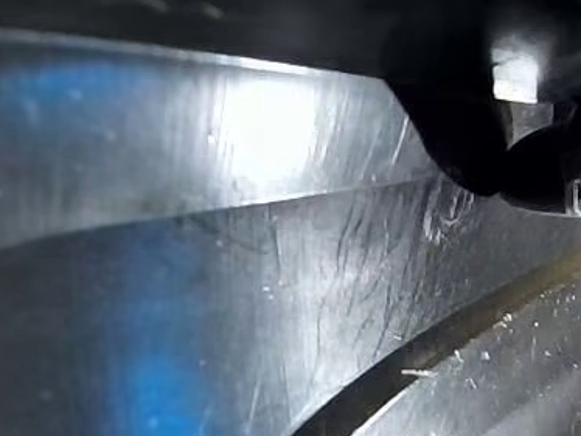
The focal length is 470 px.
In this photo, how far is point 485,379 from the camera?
0.083 metres

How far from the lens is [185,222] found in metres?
0.060

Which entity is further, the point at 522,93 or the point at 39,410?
the point at 522,93

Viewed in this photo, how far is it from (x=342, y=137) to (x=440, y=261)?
0.029m

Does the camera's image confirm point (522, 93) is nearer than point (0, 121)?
No

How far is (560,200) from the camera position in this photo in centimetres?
7.3

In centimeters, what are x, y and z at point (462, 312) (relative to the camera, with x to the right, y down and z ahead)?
(3.2, 1.8, 8.3)

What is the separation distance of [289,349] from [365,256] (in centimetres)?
1.9

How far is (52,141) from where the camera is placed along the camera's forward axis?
0.054 metres

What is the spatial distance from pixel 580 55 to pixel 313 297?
5.6 centimetres

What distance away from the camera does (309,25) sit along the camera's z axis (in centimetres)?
6.1

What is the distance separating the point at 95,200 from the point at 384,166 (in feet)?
0.134

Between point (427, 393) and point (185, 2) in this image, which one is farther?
point (427, 393)

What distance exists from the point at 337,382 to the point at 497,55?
56 millimetres

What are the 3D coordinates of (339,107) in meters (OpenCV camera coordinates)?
(0.007, -0.016, 0.071)

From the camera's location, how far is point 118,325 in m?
0.054

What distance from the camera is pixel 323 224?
0.069 meters

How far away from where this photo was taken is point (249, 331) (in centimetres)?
6.1

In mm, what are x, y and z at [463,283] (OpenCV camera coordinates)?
(33, 12, 84)

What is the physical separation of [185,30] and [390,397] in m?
0.058

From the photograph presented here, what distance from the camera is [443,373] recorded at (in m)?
0.078
